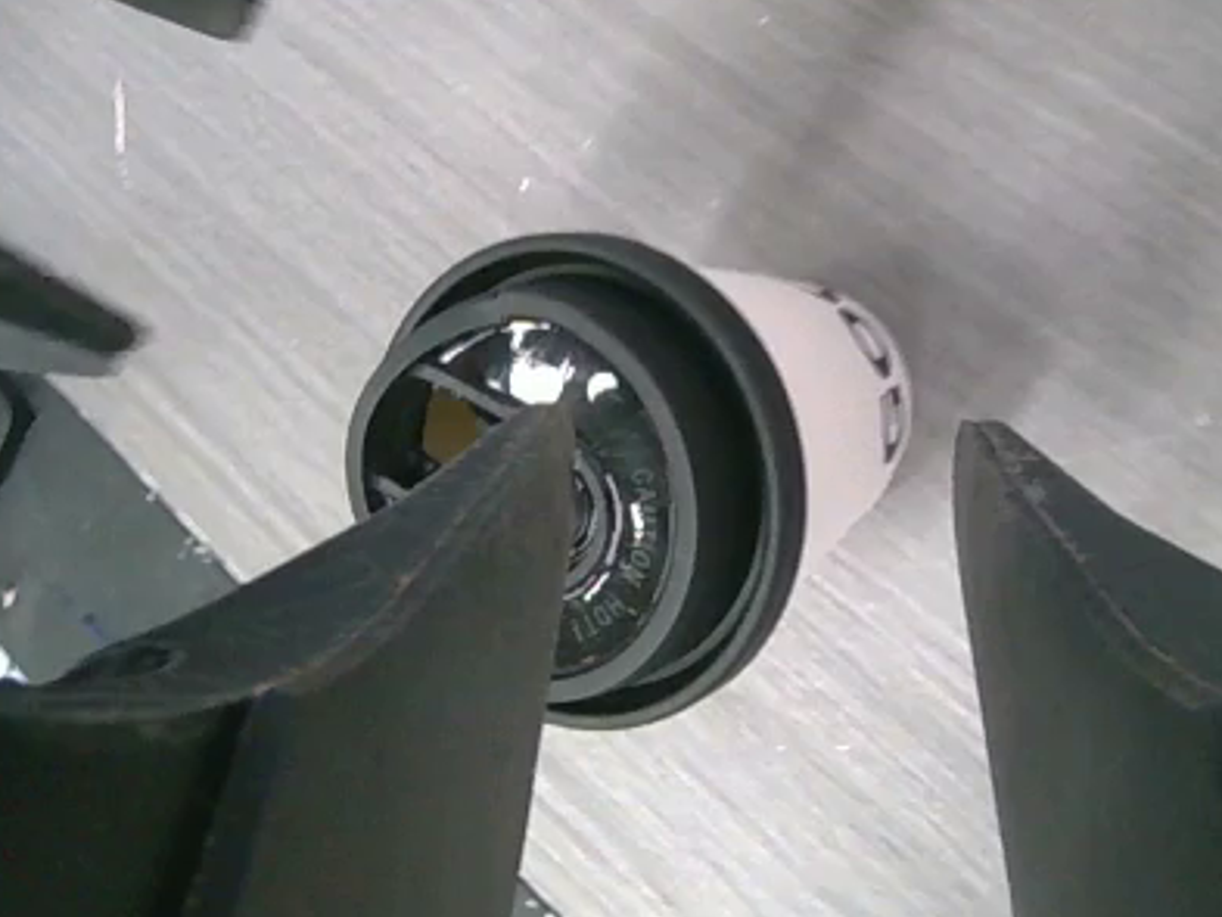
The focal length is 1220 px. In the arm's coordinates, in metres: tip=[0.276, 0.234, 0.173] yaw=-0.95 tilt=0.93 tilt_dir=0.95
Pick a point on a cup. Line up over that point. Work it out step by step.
Cup: at (744, 402)
Spot straight below the gripper: (1026, 369)
Offset right in the picture ~ -0.024 m
Offset up in the picture ~ 0.000 m
Picture right, in the arm's axes = (cos(yaw), sin(yaw)) = (cos(-0.95), sin(-0.95)) = (0.582, -0.813)
Picture up, in the arm's axes = (-sin(yaw), cos(yaw)) = (0.813, 0.582)
Move = offset right * picture right + offset up * picture up = -0.024 * (0.582, -0.813) + 0.000 * (0.813, 0.582) = (-0.014, 0.020) m
New position = tip + move = (0.276, 0.234) + (-0.014, 0.020) = (0.262, 0.254) m
Distance to move = sqrt((-0.014)**2 + 0.020**2) = 0.024 m
Already lined up (within 0.02 m)? 0.024 >= 0.02, so no
